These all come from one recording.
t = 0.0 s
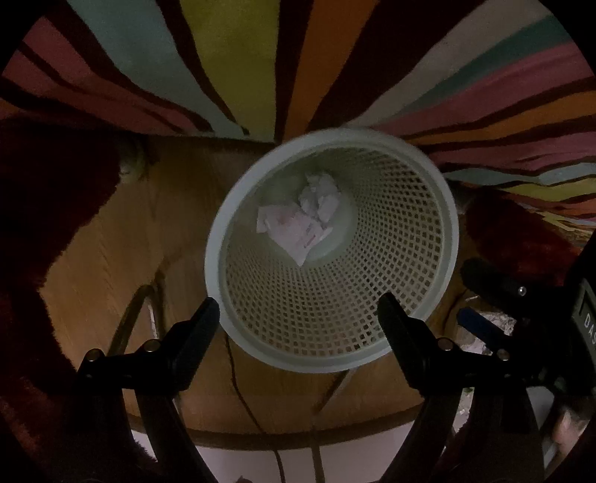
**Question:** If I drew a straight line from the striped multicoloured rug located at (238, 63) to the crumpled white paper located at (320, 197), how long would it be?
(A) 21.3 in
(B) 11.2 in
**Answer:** (B)

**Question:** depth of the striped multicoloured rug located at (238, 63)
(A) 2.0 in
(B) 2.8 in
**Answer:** (B)

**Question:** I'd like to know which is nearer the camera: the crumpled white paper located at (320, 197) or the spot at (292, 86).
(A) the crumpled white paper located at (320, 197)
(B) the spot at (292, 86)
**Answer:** (B)

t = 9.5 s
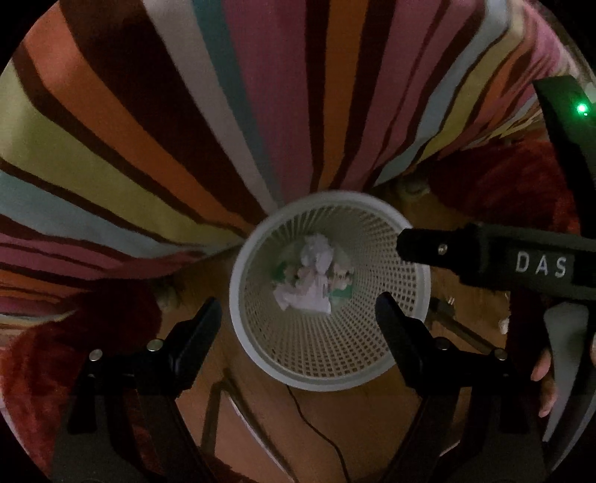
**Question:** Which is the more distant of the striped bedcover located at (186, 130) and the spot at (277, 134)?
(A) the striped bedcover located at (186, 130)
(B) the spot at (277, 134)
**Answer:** (B)

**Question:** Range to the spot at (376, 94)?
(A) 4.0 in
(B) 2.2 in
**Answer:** (A)

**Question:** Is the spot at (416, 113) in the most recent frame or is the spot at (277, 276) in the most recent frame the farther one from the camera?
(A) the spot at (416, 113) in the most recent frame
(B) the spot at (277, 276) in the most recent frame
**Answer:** (B)

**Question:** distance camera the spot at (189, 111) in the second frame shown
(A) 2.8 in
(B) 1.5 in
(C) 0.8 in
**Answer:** (A)

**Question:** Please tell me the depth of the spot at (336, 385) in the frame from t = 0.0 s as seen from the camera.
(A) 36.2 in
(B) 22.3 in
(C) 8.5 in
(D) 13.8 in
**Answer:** (B)

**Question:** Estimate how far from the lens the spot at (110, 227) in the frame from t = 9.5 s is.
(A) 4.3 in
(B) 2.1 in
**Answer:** (A)

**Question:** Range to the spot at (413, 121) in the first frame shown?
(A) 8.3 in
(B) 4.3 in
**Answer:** (B)

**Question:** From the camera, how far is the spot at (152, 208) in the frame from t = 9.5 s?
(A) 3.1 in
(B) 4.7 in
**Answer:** (B)

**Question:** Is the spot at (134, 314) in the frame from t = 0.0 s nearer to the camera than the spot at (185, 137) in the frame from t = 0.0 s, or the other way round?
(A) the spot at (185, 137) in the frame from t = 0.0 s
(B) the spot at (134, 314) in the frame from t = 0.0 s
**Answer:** (B)

